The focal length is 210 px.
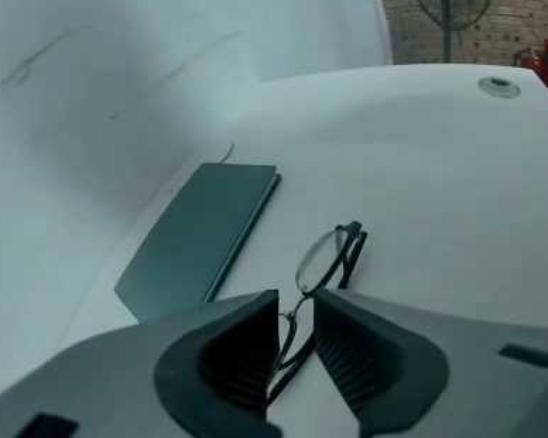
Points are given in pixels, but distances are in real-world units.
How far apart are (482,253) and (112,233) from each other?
462 mm

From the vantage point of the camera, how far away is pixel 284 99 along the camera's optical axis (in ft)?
1.213

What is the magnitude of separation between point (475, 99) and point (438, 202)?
190mm

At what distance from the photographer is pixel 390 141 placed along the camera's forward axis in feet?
0.698

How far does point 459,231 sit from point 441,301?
6.1cm

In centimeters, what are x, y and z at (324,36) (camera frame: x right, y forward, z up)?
(19.8, 68.5, 76.7)

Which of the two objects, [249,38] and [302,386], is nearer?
[302,386]

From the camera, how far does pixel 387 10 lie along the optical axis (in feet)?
2.750

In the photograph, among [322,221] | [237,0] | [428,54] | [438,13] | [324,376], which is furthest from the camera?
[428,54]

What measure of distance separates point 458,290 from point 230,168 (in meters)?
0.278

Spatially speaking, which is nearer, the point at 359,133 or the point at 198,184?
the point at 359,133

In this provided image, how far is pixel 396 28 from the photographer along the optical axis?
912 millimetres

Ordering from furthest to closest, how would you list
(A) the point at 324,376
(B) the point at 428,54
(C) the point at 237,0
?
1. (B) the point at 428,54
2. (C) the point at 237,0
3. (A) the point at 324,376

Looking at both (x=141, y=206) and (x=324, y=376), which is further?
(x=141, y=206)

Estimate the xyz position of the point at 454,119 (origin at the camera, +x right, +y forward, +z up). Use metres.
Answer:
(0.218, 0.187, 0.115)

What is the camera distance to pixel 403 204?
172 millimetres

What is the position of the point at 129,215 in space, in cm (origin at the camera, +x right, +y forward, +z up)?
(-24.2, 32.8, 0.0)

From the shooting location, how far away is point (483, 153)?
15.3 cm

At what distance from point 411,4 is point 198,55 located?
1430 mm

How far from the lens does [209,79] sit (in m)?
0.381

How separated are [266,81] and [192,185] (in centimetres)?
39.1

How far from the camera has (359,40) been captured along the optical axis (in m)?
0.947

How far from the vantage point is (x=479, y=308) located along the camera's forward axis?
10.7 cm
